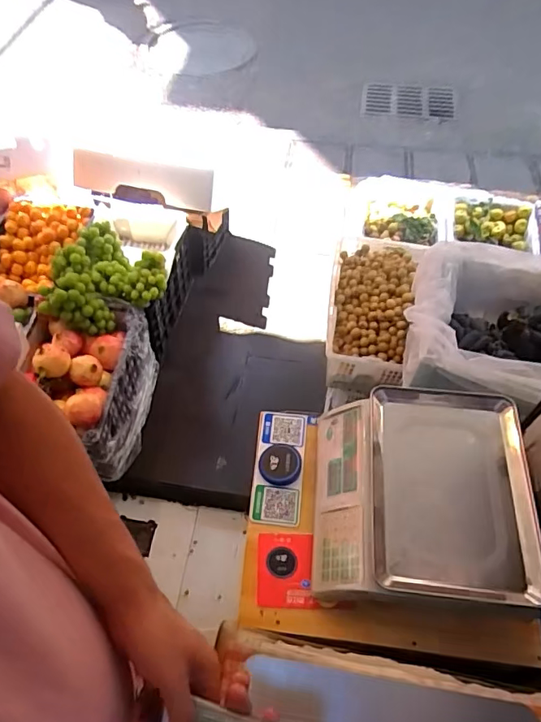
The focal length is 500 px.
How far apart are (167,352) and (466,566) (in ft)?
4.622

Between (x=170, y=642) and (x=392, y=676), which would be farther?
(x=392, y=676)

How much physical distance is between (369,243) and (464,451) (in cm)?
89.7

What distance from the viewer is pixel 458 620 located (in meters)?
0.756

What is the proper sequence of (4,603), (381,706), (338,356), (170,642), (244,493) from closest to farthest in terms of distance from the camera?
(4,603) < (170,642) < (381,706) < (338,356) < (244,493)

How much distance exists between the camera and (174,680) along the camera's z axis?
0.375 metres

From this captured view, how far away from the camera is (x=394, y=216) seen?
71.31 inches

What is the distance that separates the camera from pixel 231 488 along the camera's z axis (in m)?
1.554

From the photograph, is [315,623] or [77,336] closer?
[315,623]

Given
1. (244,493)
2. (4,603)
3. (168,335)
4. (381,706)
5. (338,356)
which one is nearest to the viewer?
(4,603)

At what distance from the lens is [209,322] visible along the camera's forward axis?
200.7 cm

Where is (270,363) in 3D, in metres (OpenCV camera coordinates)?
(-0.002, 0.014, 1.854)

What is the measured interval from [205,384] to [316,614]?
3.819ft

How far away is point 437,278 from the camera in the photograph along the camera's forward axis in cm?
118.5

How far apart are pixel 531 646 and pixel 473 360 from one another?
0.519m

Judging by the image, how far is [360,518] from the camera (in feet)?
2.605

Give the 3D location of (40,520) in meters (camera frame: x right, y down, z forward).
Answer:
(-0.196, 0.136, 0.400)

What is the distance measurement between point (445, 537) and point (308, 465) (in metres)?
0.266

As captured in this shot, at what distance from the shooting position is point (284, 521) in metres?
0.872

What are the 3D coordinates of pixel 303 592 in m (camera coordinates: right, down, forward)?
(0.053, 0.380, 0.793)

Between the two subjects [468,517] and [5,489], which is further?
[468,517]

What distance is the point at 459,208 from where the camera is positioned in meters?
1.851

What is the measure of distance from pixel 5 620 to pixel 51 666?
0.062 m
